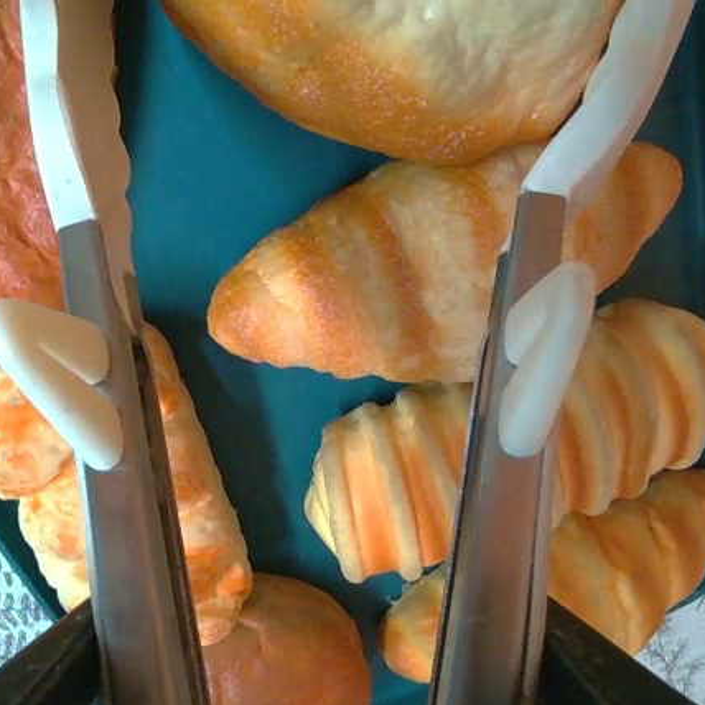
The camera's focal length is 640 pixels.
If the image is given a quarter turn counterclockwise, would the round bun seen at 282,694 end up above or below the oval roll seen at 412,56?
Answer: Below
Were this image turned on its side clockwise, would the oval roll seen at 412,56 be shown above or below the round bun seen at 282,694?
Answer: Below
